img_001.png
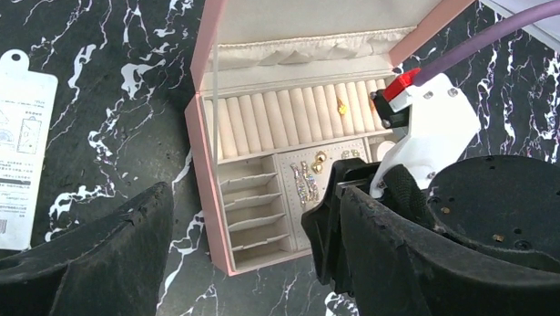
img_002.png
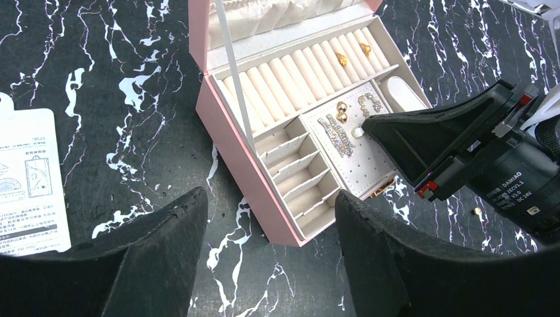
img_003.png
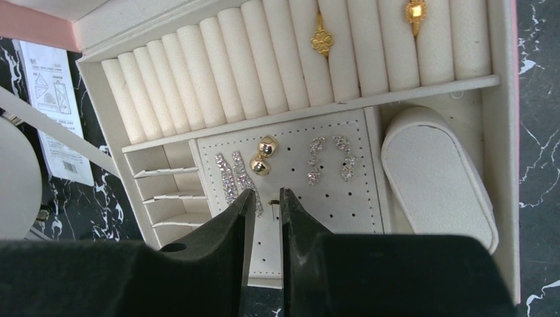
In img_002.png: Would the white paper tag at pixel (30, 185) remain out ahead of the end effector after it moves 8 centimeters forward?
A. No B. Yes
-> A
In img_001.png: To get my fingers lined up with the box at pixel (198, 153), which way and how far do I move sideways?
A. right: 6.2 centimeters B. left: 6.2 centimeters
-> B
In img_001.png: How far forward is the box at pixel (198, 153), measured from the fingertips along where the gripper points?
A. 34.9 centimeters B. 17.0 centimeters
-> B
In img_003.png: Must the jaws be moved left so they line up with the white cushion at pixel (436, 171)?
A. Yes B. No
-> B
